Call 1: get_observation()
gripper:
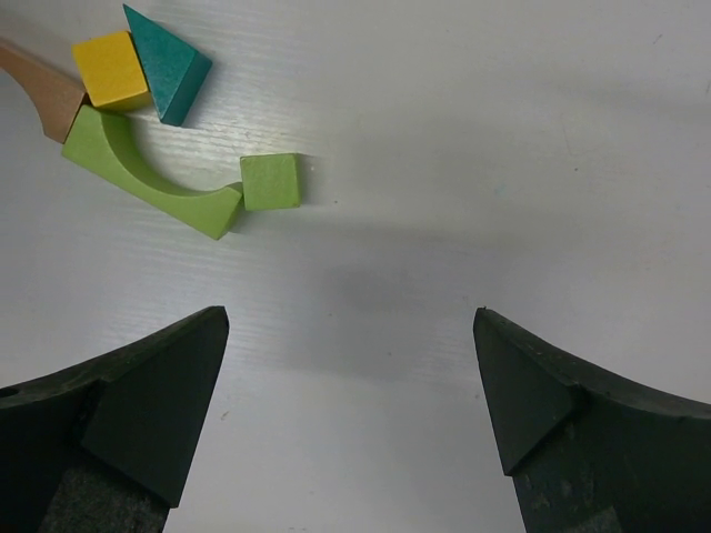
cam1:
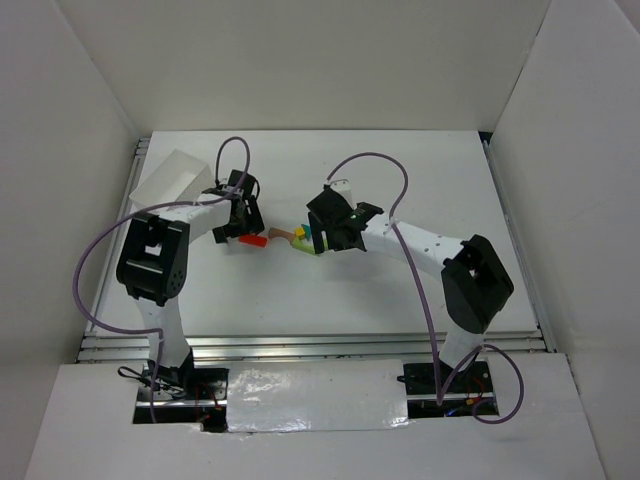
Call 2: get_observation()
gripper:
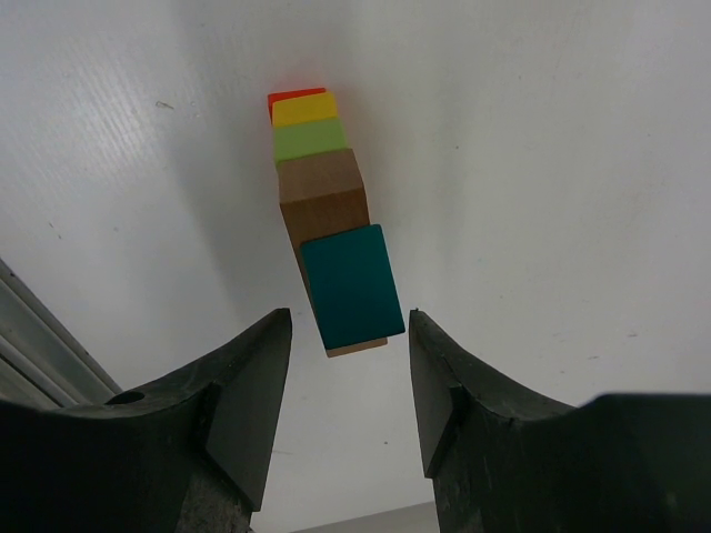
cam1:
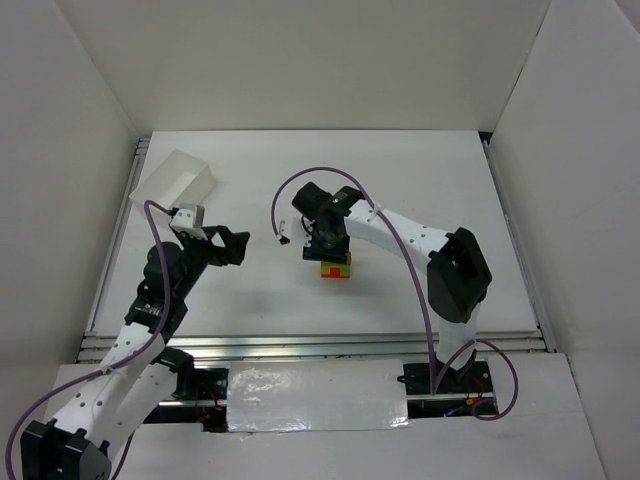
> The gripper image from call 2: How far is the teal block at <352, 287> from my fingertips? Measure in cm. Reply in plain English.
Estimated at 1.9 cm.
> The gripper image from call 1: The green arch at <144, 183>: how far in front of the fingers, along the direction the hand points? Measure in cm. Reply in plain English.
6.6 cm in the pointing direction.
